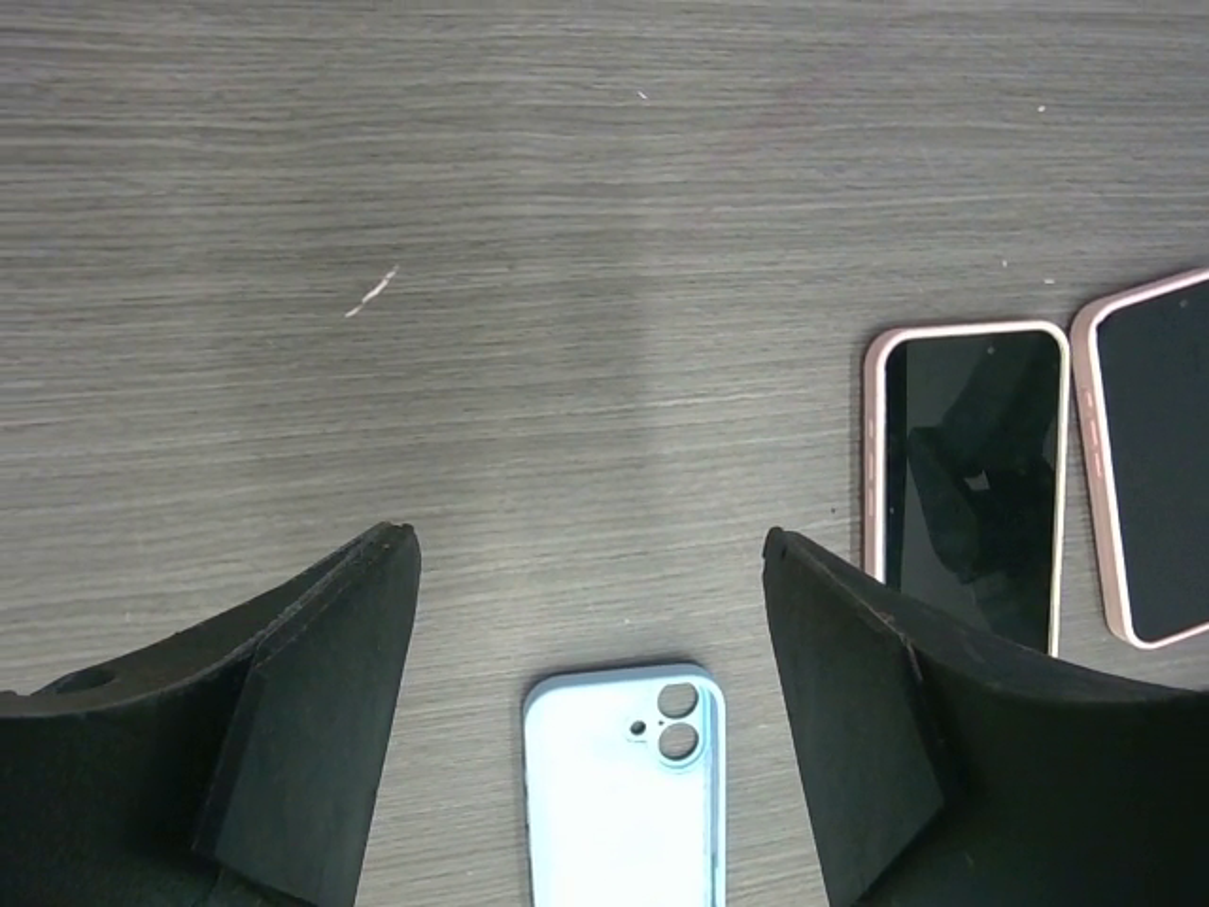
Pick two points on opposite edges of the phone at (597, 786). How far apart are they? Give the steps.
Physical size ≈ 7.8 cm
Opposite edges: (526, 786), (724, 786)
Apparent size = 724 − 526 = 198 px
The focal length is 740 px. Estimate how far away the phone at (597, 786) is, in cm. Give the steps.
Distance from the camera = focal length × physical size ÷ apparent size = 740 × 7.8 ÷ 198 = 29.2 cm
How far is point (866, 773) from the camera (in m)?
0.094
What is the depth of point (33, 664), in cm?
24.1
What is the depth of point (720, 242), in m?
0.261
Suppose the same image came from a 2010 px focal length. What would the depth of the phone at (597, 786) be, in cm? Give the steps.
Distance from the camera = focal length × physical size ÷ apparent size = 2010 × 7.8 ÷ 198 = 79.2 cm
